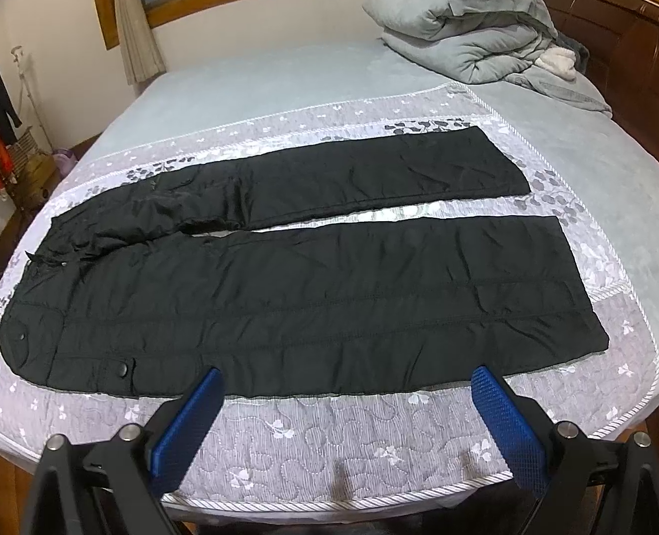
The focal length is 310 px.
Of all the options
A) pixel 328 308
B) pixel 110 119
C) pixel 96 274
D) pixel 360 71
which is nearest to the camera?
pixel 328 308

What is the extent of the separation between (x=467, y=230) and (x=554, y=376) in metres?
0.209

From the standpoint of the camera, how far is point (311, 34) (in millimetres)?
1590

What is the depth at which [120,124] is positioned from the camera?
0.906 m

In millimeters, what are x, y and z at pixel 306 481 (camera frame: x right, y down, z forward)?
(-23, 193, 229)

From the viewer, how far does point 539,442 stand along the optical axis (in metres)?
0.059

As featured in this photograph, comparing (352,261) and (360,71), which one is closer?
(352,261)

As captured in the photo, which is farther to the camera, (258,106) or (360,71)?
(360,71)

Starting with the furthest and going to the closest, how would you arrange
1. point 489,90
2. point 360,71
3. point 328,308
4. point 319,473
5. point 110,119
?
point 110,119 > point 360,71 > point 489,90 > point 328,308 > point 319,473

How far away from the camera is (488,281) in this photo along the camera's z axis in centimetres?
31.0

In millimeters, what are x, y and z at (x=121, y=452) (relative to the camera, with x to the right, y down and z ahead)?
(-56, 48, 56)

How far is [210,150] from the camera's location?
25.12 inches

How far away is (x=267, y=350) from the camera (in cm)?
29.9

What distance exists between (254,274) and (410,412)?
22.9 centimetres

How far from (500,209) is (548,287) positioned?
153 mm

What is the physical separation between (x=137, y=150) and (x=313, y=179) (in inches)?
24.93

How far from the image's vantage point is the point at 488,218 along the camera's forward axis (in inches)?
14.40

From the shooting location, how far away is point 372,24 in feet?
5.060

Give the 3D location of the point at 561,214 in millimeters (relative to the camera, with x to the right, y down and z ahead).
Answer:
(370, -90, 385)

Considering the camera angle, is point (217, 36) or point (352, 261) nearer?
point (352, 261)

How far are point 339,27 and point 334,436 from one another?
7.121 ft

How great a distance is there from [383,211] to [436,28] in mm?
803

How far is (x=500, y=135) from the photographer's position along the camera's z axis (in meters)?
0.540
